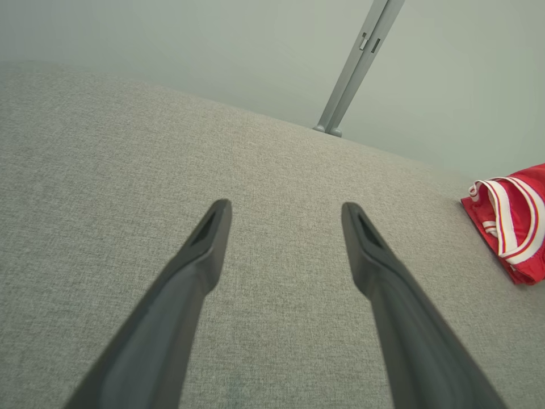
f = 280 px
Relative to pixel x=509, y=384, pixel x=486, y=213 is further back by 5.6 inches.
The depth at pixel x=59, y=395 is 5.5 inches.
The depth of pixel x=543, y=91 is 27.3 inches.
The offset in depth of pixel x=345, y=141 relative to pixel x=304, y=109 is -10.6 inches.
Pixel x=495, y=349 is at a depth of 9.5 inches.
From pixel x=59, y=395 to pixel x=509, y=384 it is 12.8 inches.
